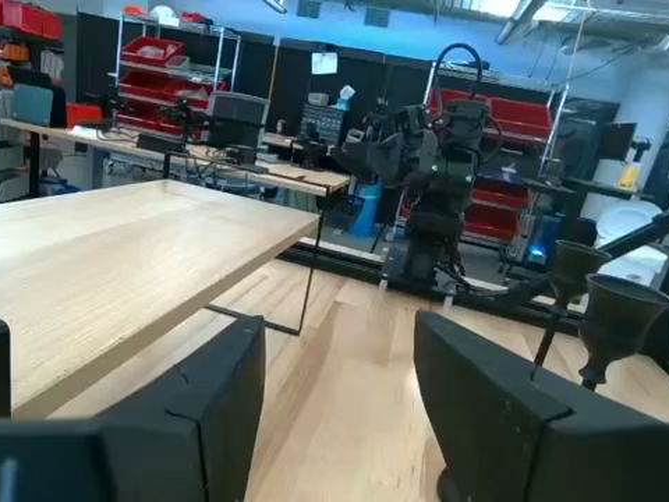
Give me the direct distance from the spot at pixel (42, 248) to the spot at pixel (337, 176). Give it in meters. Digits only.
2.37
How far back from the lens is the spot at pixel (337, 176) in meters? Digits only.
2.57
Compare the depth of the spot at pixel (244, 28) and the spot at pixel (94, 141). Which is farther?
spot at pixel (244, 28)
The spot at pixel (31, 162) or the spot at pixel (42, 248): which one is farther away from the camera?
spot at pixel (31, 162)
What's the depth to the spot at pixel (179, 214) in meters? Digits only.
0.39
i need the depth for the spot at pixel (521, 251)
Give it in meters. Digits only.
4.22
